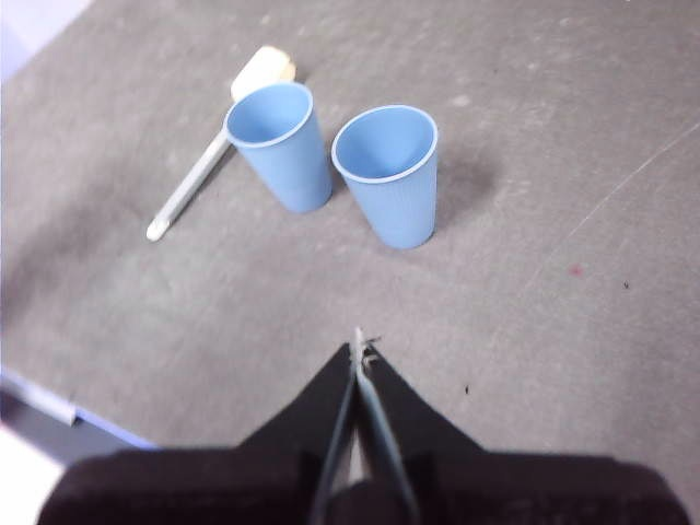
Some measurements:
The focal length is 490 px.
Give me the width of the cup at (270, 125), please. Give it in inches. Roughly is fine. About 3 in across.
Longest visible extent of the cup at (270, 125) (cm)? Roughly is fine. Roughly 12 cm at its longest.
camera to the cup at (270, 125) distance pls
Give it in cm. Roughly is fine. It's 48 cm away.
